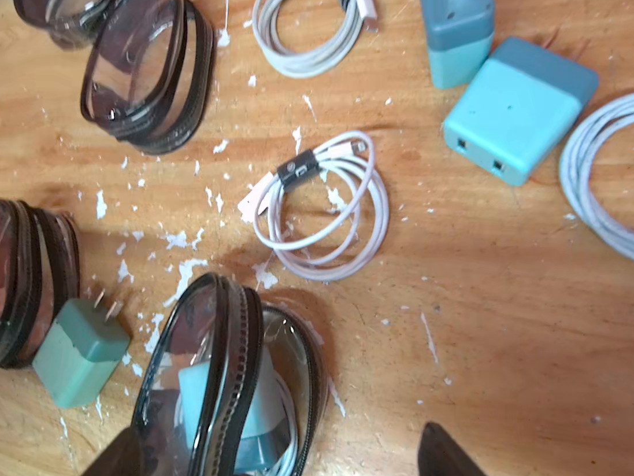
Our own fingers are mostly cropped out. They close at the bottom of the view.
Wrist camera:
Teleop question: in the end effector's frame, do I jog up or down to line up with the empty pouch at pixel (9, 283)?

Down

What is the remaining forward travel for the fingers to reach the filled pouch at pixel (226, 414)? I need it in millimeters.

32 millimeters

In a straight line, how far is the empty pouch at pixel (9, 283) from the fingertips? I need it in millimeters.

213 millimeters

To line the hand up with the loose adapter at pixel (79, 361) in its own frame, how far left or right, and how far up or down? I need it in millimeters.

116 millimeters to the left, 74 millimeters down

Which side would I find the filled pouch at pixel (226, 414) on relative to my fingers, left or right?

Left

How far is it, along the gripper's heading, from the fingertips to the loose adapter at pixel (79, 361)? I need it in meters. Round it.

0.10 meters

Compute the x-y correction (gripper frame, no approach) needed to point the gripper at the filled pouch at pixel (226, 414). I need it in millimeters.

21 millimeters to the left, 30 millimeters down

